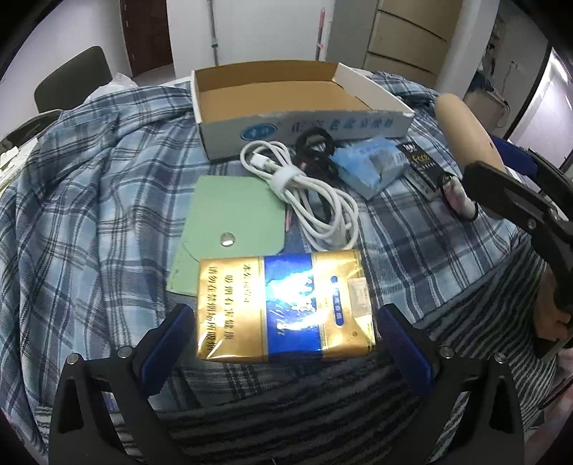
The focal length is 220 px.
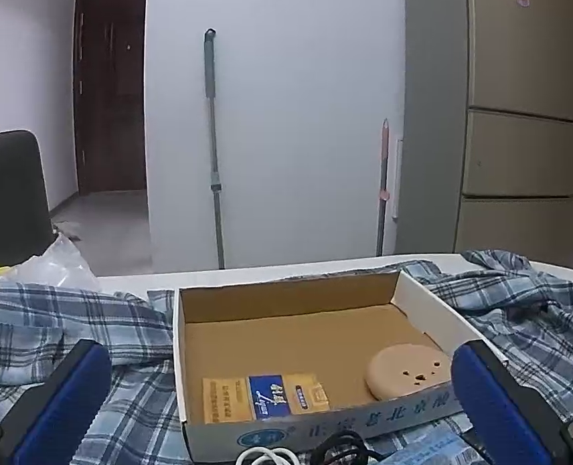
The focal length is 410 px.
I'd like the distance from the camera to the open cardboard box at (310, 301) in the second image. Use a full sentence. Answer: Looking through the camera, the open cardboard box at (310, 301) in the second image is about 422 millimeters away.
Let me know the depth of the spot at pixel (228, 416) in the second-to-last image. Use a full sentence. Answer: From the lens, the spot at pixel (228, 416) in the second-to-last image is about 89 millimeters away.
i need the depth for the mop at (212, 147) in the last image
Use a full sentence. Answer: The mop at (212, 147) in the last image appears at a camera distance of 1407 millimeters.
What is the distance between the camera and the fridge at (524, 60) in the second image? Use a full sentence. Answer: The fridge at (524, 60) in the second image is at a depth of 974 millimeters.
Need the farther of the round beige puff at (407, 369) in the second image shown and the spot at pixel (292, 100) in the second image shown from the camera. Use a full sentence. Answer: Between the round beige puff at (407, 369) in the second image shown and the spot at pixel (292, 100) in the second image shown, the greater distance from the camera belongs to the spot at pixel (292, 100) in the second image shown.
